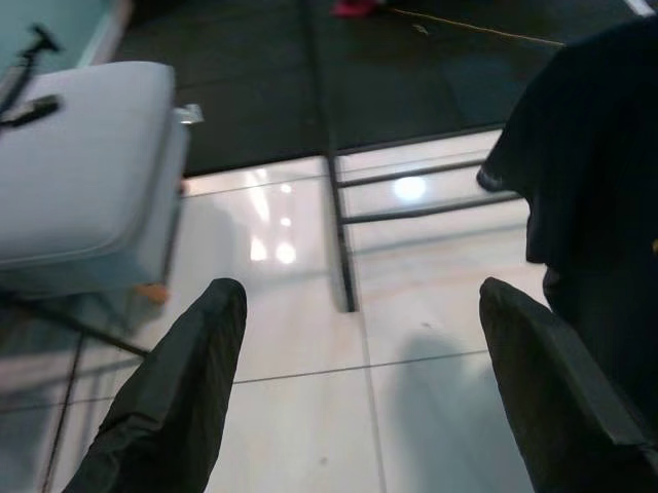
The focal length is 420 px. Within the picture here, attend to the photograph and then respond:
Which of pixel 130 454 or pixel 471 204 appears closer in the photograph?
pixel 130 454

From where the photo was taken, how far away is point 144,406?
0.064 m

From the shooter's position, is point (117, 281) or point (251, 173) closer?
point (117, 281)

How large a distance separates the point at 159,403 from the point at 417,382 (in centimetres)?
78.9

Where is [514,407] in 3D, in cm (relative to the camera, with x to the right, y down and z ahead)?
(3.7, 3.3, 8.6)

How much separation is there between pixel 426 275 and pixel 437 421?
11.76 inches

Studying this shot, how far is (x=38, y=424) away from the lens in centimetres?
85.2

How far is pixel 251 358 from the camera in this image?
869 millimetres

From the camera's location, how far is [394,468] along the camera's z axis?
72.1cm

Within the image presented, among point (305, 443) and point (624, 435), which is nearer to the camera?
point (624, 435)

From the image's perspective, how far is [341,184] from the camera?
0.937 m

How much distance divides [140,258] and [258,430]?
390mm

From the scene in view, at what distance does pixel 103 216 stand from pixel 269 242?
0.417 meters

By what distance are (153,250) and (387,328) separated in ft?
1.609

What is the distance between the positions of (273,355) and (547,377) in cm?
83.2

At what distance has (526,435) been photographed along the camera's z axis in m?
0.081

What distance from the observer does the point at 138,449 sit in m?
0.061

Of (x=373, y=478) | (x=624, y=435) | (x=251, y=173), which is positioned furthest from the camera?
(x=251, y=173)

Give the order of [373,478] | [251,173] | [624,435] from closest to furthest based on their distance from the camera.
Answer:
[624,435], [373,478], [251,173]

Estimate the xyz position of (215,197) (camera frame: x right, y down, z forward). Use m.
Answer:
(-0.320, -0.138, 1.149)

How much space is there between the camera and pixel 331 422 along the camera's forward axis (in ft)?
2.554

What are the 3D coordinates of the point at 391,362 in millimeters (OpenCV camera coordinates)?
(115, 224, 824)

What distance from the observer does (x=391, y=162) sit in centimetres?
112.2
